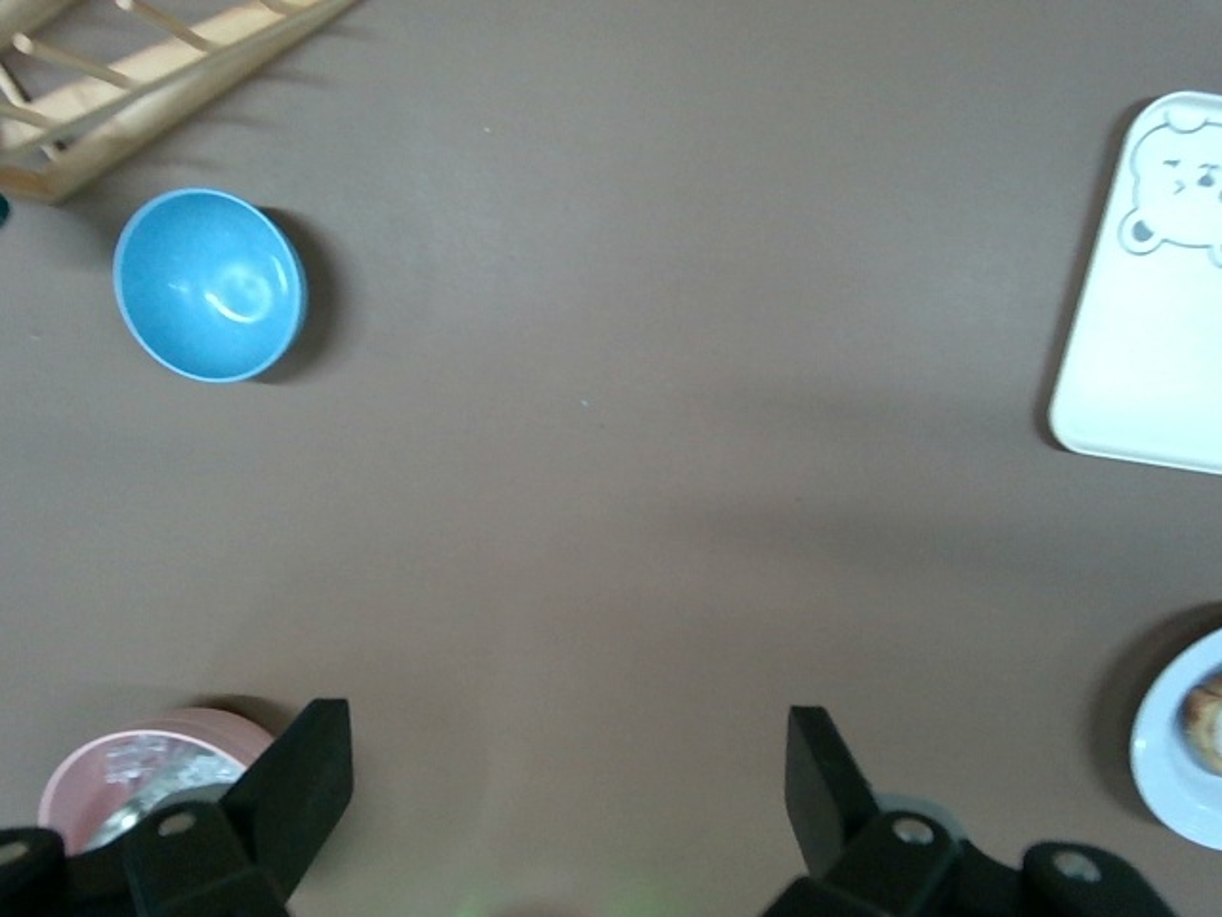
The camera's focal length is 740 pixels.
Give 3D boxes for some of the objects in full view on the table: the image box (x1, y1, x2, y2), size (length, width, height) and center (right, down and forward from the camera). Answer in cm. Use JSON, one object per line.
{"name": "blue bowl", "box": [115, 189, 307, 382], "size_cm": [13.3, 12.5, 4.9], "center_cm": [-29.5, -12.8, 55.9]}

